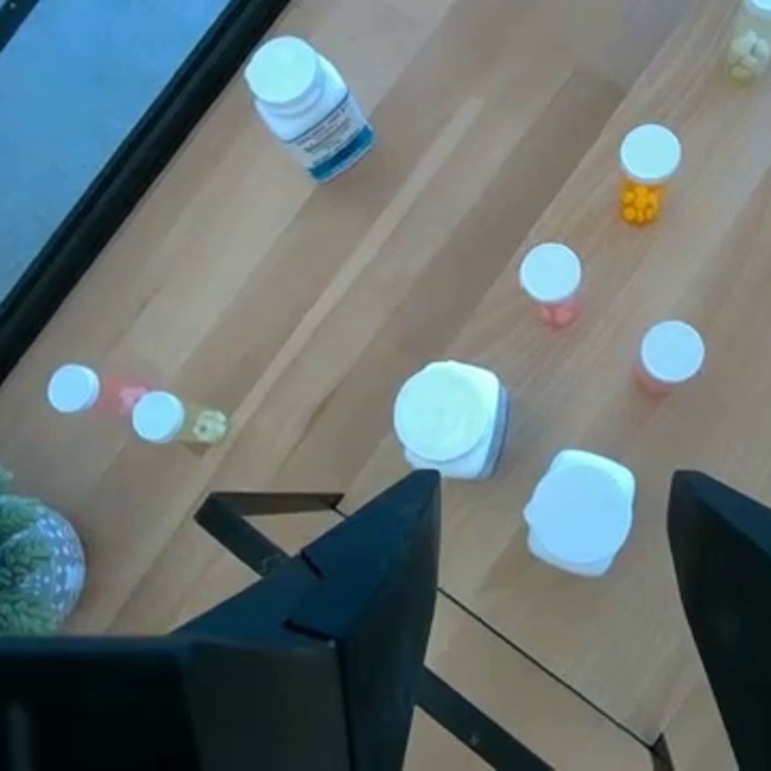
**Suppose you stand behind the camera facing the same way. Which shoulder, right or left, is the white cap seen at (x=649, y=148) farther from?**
left

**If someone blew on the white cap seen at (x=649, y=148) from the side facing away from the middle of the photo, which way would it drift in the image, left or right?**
left

